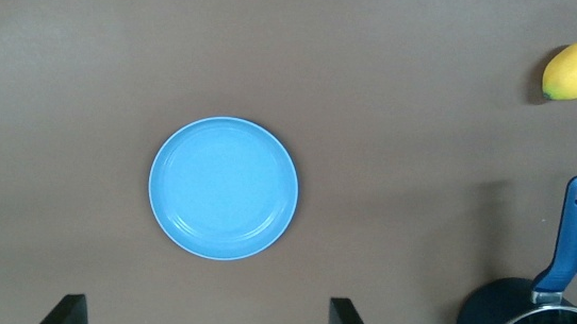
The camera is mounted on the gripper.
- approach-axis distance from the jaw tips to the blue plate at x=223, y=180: 400 mm.
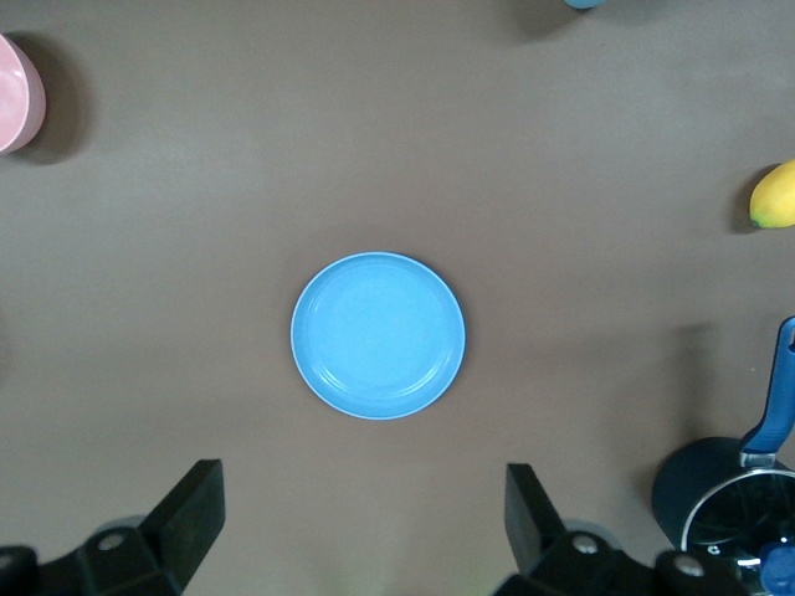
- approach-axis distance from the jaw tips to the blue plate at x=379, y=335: 400 mm.
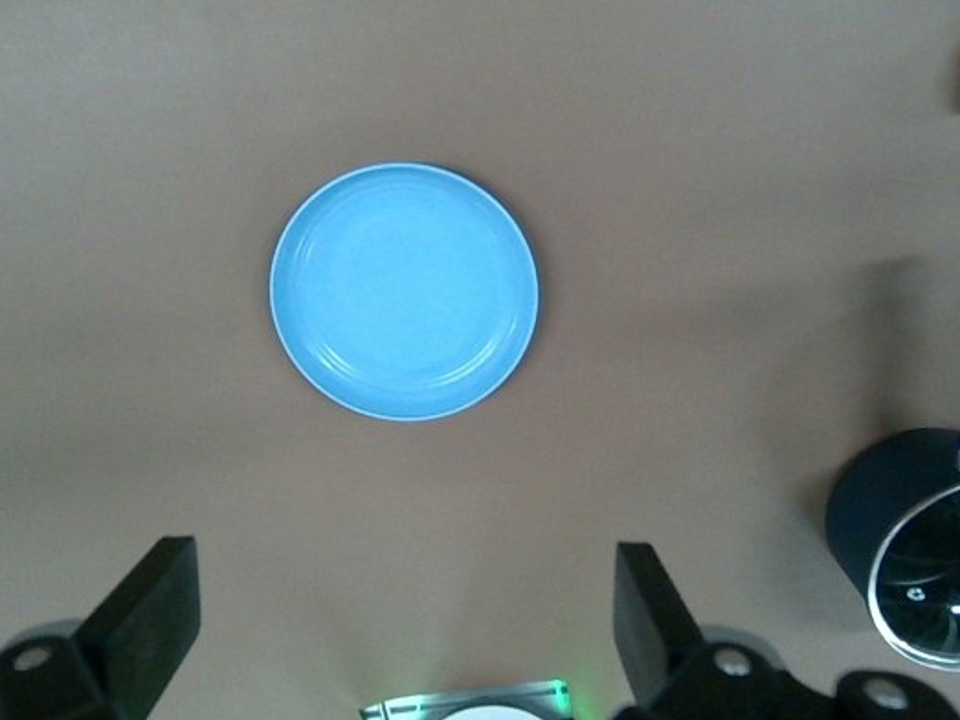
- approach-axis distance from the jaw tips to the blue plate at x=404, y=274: 381 mm.
